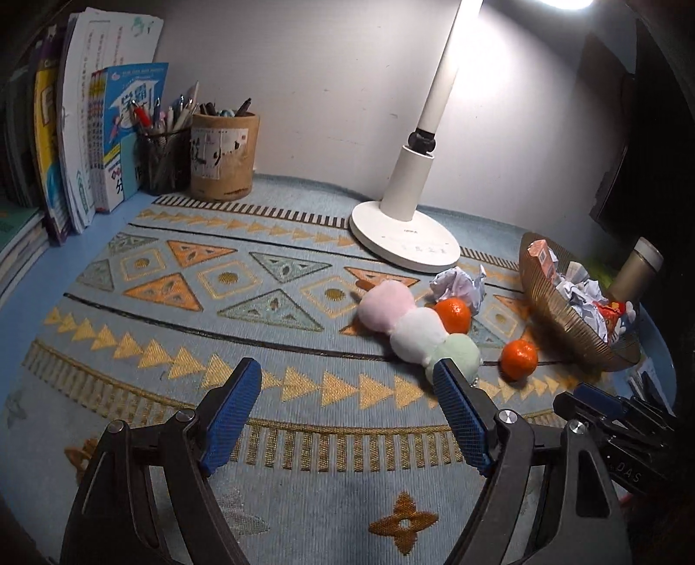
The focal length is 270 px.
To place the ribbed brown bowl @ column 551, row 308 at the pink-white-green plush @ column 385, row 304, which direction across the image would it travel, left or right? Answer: left
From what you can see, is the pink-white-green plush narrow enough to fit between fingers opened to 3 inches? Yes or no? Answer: yes
